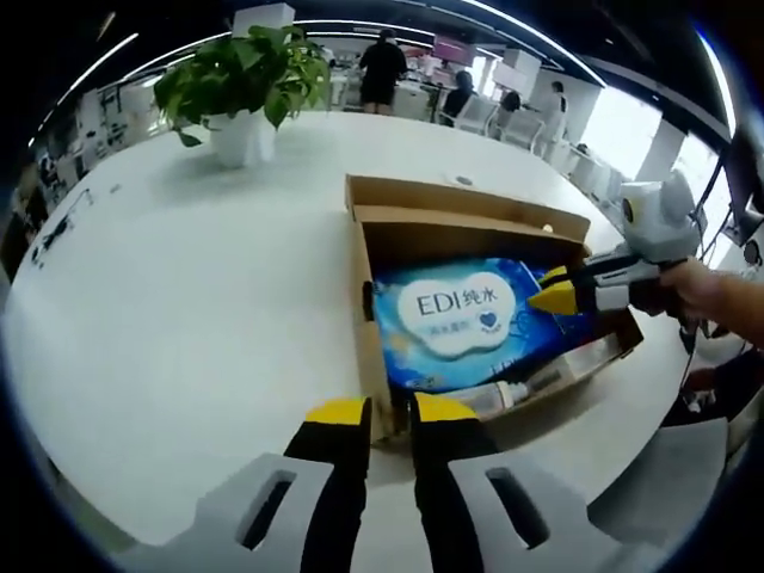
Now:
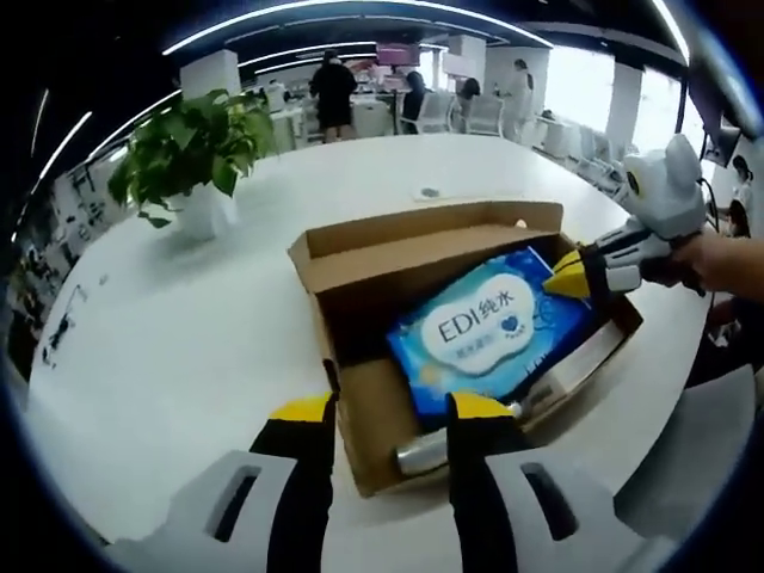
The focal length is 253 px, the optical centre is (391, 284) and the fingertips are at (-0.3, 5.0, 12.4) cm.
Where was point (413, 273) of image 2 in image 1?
[437, 236]
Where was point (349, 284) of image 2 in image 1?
[394, 223]
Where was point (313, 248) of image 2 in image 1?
[355, 195]
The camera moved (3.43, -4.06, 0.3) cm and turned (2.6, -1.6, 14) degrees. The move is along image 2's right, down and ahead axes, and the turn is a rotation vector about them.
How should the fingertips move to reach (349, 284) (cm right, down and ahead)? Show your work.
In image 1: (394, 223)
Lens distortion: small
Without the rotation = (394, 223) rotated by (-2.6, 1.6, -14) degrees = (388, 235)
Shift in y = 235 - 284 = -49 px
Pixels from centre = 235 - 284 = -49 px
Depth = (focal length * move down - pixels from centre * move ahead) / shift = (253 * (-4.06) - (-49) * 0.3) / (-49) = (-1027.18 - (-14.7)) / (-49) = -1012.48 / (-49) = 20.7 cm
Right of the camera = (x - centre x) * depth / focal length = (349 - 391) * 20.7 / 253 = -3.4 cm
Down from the camera = (y - centre y) * depth / focal length = (284 - 284) * 20.7 / 253 = 0.0 cm
From the fingertips = (right, down, depth) - fingertips = (-3.4, 0.0, 20.7) - (-0.3, 5.0, 12.4) = (-3.1, -5.0, 8.3) cm
Between the fingers? no
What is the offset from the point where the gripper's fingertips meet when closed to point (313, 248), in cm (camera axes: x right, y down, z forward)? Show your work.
In image 1: (355, 195)
Lens distortion: too large to triangulate
Depth by eye: about 32.7 cm
Right of the camera: about -10.5 cm
Down from the camera: about -4.8 cm
From the fingertips = (right, down, depth) - fingertips = (-10.5, -4.8, 32.7) - (-0.3, 5.0, 12.4) = (-10.2, -9.8, 20.3) cm
Between the fingers? no
